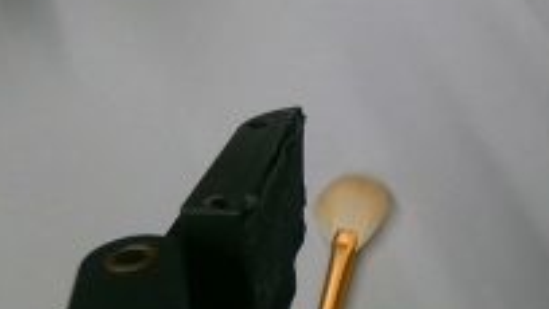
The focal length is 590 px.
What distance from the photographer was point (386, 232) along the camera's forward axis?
206 millimetres

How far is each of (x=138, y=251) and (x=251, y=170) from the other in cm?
1.8

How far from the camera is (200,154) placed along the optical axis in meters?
0.237

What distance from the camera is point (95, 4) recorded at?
278 mm

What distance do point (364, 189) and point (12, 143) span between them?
0.494 feet

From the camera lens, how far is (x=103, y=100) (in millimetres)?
259

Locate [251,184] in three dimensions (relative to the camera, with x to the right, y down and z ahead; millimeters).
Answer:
(-3, 4, 79)

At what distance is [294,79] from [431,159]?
6.5 centimetres

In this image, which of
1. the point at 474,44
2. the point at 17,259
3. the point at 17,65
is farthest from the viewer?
the point at 17,65

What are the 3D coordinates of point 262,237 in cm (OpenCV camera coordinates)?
(-0.1, 1.1, 7.8)

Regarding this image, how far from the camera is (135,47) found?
0.263m

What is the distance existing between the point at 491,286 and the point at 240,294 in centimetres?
14.0

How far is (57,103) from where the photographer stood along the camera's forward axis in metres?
0.265

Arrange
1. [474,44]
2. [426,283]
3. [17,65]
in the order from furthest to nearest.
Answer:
[17,65] > [474,44] > [426,283]

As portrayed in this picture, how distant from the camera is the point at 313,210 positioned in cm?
21.6

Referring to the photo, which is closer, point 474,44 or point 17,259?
point 474,44

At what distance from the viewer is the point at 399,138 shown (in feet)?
0.706

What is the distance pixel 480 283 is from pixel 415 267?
0.022 m

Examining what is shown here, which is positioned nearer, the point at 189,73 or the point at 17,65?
the point at 189,73

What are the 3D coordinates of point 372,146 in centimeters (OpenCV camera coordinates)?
(3.7, -0.3, 21.7)

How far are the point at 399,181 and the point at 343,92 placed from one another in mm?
43

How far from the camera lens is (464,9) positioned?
0.224 meters

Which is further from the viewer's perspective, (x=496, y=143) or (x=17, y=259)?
(x=17, y=259)
